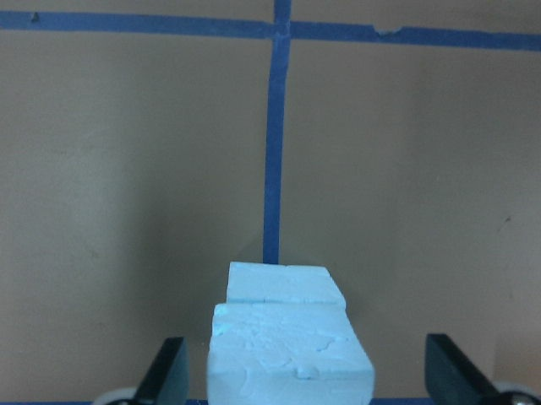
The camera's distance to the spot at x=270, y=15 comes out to 22.5 cm.
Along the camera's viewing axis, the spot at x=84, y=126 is 23.0 cm out.
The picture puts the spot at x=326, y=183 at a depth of 24.2 cm.
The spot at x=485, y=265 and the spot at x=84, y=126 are 26.5 cm apart.
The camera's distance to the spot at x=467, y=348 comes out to 26.5 cm.
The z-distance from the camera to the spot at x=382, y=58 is 23.2 cm.
